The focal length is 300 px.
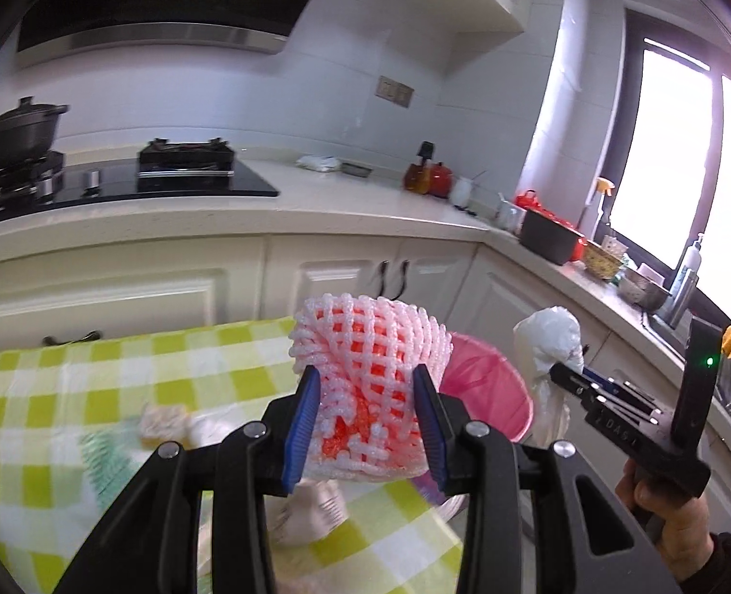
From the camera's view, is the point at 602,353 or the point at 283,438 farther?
the point at 602,353

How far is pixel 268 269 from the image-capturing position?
19.45 inches

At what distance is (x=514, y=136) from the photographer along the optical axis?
85.2 centimetres

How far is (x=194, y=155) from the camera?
477mm

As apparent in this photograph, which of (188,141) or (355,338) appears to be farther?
(188,141)

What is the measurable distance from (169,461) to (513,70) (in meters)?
1.312

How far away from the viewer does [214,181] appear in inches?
18.13

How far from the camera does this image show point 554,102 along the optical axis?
0.771 meters

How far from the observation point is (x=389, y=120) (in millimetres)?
1055

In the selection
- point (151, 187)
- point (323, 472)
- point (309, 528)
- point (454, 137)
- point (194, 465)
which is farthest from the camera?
point (454, 137)

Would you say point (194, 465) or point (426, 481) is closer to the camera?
point (194, 465)

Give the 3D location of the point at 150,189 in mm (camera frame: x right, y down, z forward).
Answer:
(-331, -166, 347)

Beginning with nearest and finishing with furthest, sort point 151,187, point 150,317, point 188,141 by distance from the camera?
point 151,187
point 150,317
point 188,141

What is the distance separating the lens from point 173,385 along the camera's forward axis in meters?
0.328

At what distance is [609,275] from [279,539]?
1012 millimetres

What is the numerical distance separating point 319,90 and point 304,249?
71.9 cm

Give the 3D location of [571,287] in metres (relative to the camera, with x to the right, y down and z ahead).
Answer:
(0.482, -0.025, 0.577)

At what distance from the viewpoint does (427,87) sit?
1034mm

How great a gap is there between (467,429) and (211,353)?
0.422m

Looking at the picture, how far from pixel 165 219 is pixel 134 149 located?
615 millimetres

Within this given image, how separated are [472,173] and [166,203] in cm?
103.2

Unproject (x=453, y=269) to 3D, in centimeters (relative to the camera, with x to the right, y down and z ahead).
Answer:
(24.6, -7.9, 81.2)

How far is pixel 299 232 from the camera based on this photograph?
1.494 feet
